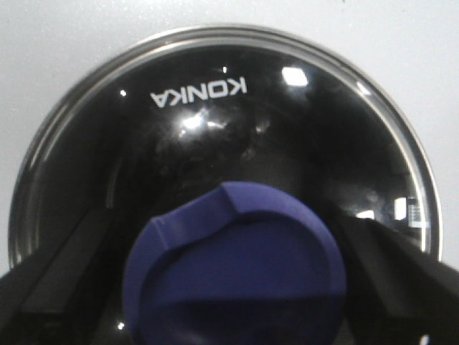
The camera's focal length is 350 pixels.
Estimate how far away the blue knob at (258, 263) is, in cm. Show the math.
Physical span ≈ 5.8 cm
Endpoints: (126, 263), (343, 263)
Span in the image = 343 - 126 = 217 px
Distance from the camera = focal length * physical span / span in the image = 350 * 5.8 / 217 = 9.4 cm
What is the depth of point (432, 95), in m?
0.23
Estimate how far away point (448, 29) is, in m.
0.23
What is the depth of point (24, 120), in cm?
22.3
